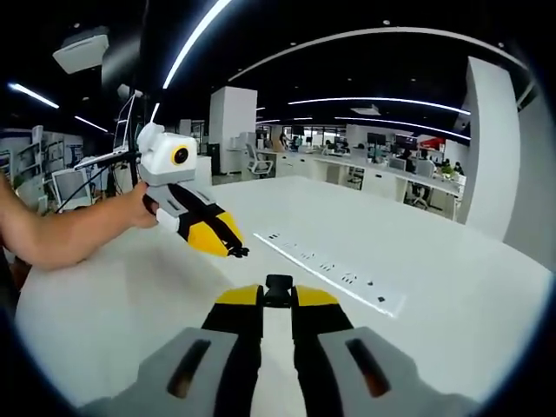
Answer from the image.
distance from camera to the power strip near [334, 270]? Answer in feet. From where the picture was taken, the power strip near [334, 270] is about 0.9 ft away.
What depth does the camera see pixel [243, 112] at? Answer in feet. The distance between the lens and pixel [243, 112] is 14.6 ft.
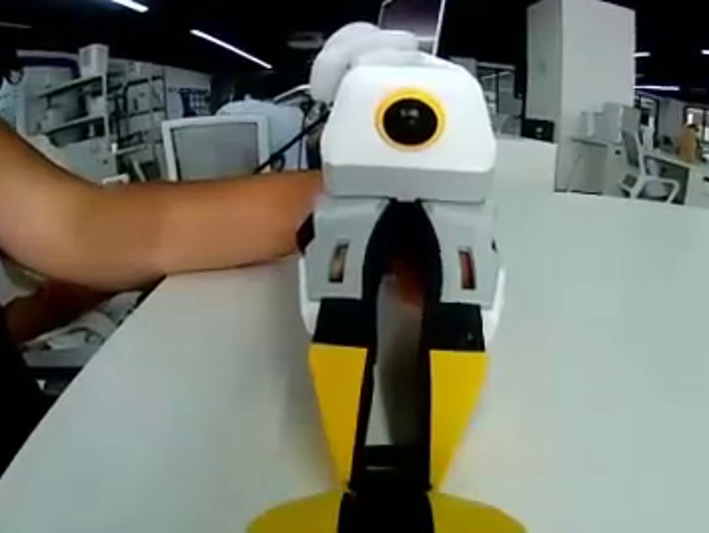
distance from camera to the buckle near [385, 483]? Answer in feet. From where the picture was taken, the buckle near [385, 483] is about 0.4 ft away.
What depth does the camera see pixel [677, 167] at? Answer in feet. The distance between the lens and pixel [677, 167] is 8.1 ft.
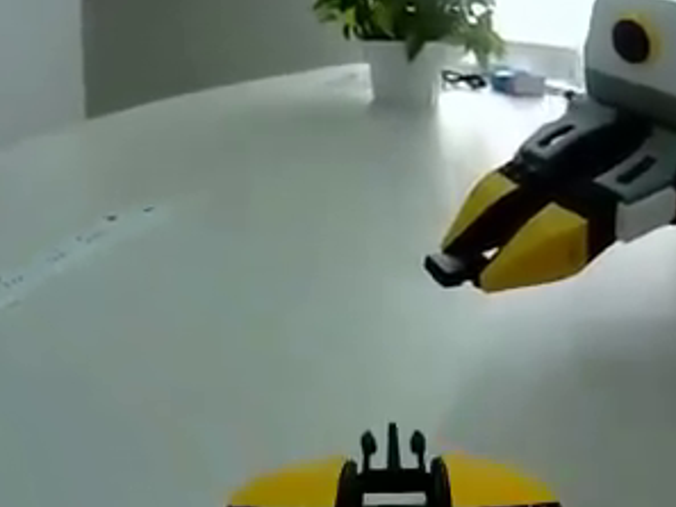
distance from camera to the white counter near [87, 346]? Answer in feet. From where the picture was taken, the white counter near [87, 346] is about 0.8 ft away.
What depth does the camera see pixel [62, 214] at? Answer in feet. The distance between the lens and pixel [62, 214] is 1.4 ft.
